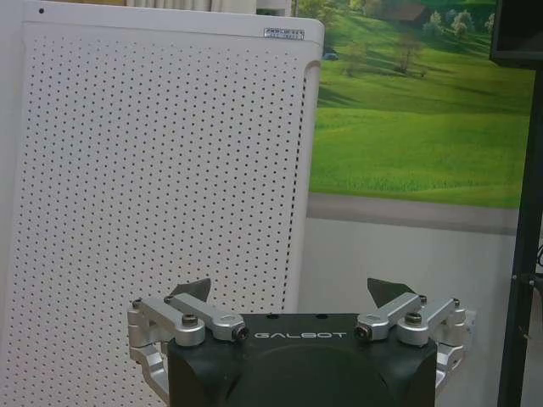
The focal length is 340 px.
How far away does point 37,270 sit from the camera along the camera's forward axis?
62.6cm

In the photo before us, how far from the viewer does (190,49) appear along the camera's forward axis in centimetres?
58.5

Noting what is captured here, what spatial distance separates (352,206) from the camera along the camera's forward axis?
43.19 inches

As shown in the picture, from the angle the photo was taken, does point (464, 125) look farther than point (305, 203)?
Yes

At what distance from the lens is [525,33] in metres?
0.837

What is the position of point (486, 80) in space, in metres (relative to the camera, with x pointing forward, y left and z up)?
(1.052, -0.686, 0.408)

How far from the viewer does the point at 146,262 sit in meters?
0.605

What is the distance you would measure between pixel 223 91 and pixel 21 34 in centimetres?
41.4

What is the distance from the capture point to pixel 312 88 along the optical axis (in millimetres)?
585

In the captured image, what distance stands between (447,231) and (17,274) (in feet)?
3.753

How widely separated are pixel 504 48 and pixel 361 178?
19.54 inches

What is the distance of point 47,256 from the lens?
0.624 meters

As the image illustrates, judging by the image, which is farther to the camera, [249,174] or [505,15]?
[505,15]

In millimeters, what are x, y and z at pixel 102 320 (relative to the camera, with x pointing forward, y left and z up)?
(616, 312, -207)

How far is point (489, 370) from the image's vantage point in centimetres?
107.5

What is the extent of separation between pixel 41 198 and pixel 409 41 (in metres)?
1.110

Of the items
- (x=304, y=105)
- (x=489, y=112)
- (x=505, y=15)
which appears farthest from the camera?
(x=489, y=112)

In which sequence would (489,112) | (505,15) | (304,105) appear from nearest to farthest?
(304,105)
(505,15)
(489,112)

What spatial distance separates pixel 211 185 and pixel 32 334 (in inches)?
17.65

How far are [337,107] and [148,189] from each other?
2.361 ft

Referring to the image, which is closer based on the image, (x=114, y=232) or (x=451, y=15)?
(x=114, y=232)

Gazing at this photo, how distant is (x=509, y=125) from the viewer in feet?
3.446

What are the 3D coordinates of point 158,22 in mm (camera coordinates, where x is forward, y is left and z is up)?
(587, 199, 329)
